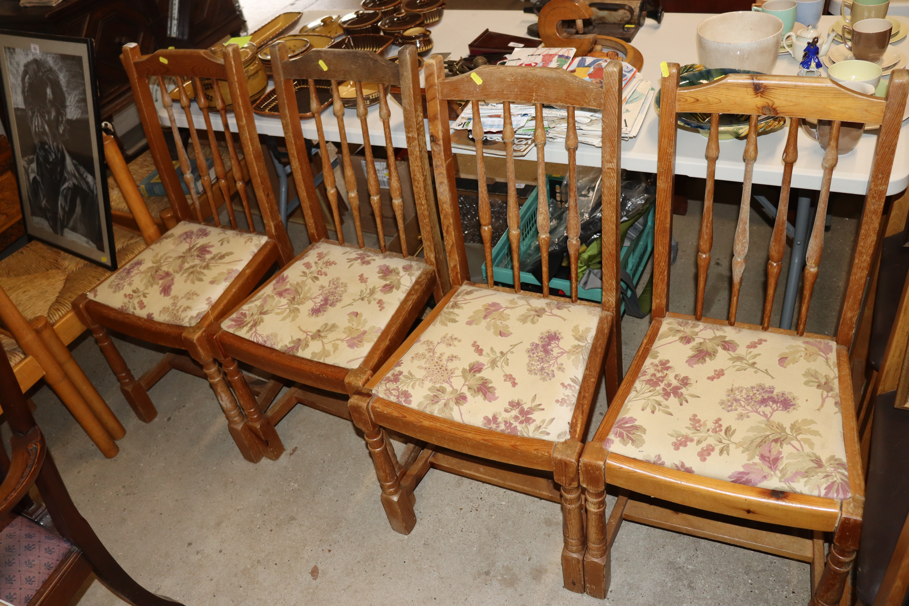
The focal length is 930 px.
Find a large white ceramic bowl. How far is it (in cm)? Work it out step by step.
Location: (740, 41)
Edge pixels: (697, 42), (782, 38)
Apparent span = sqrt((782 - 697)^2 + (42 - 38)^2) = 85 px
Physical span ≈ 19.2 cm
Distance from the camera = focal length * physical span / apparent span = 930 * 19.2 / 85 = 210.1 cm
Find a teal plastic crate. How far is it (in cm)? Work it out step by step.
Location: (530, 242)
Edge pixels: (493, 253), (648, 254)
Apparent span = sqrt((648 - 493)^2 + (254 - 253)^2) = 155 px
Physical span ≈ 44.0 cm
Distance from the camera = focal length * physical span / apparent span = 930 * 44.0 / 155 = 264.0 cm
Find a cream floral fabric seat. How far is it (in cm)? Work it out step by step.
Location: (738, 409)
Edge pixels: (633, 387), (842, 429)
Apparent span = sqrt((842 - 633)^2 + (429 - 387)^2) = 213 px
Physical span ≈ 41.2 cm
Distance from the camera = focal length * physical span / apparent span = 930 * 41.2 / 213 = 179.9 cm
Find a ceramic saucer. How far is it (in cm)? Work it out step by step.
Location: (881, 62)
Edge pixels: (827, 54), (899, 58)
Apparent span = sqrt((899 - 827)^2 + (58 - 54)^2) = 72 px
Physical span ≈ 16.3 cm
Distance from the camera = focal length * physical span / apparent span = 930 * 16.3 / 72 = 210.5 cm
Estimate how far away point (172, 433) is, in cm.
264.4
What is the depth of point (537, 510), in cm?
228.2
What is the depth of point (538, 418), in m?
1.86
